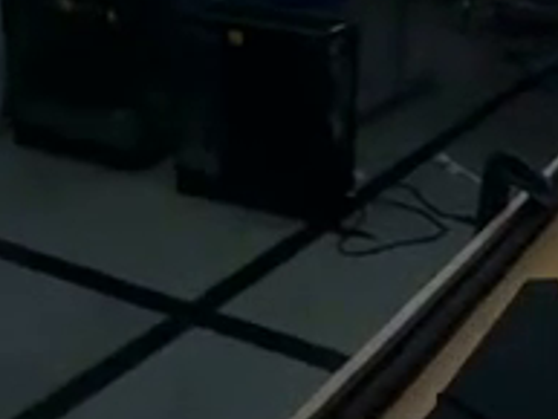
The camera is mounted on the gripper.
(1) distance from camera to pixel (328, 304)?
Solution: Around 7.5 feet.
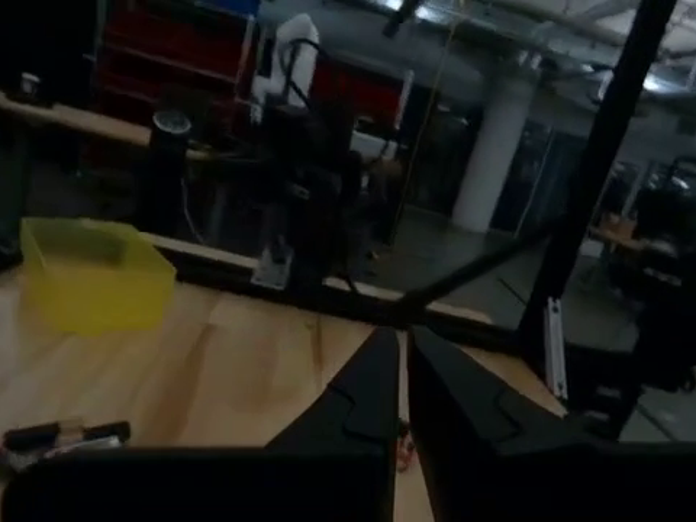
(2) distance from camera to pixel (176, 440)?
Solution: Around 1.2 feet.
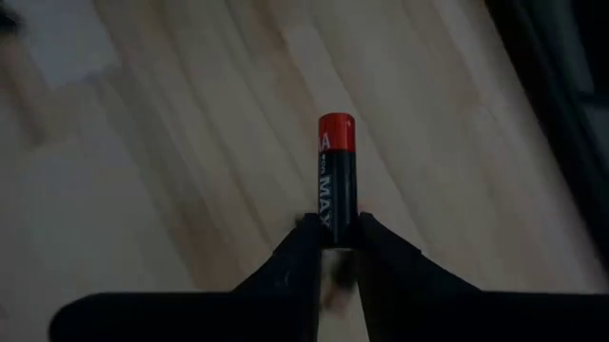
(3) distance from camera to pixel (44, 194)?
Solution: Around 0.6 feet.
